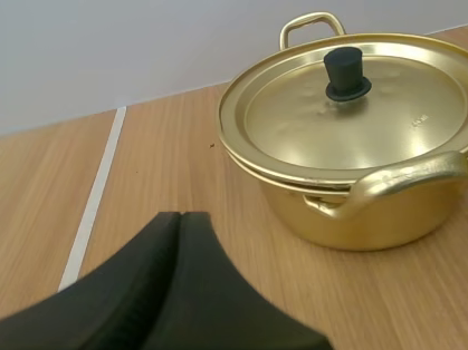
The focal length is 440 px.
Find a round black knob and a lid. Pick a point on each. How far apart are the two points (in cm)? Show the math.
Round black knob: at (349, 84), depth ≈ 25.9 cm
Lid: at (389, 99), depth ≈ 25.2 cm
Difference in the image plane ≈ 2.4 cm
Depth difference = 25.9 - 25.2 = 0.7 cm
Distance = √(difference in the image plane² + depth difference²) = √(2.4² + 0.7²) = 2.5 cm
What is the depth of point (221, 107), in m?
0.302
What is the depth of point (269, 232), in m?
0.291
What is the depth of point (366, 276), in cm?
24.4
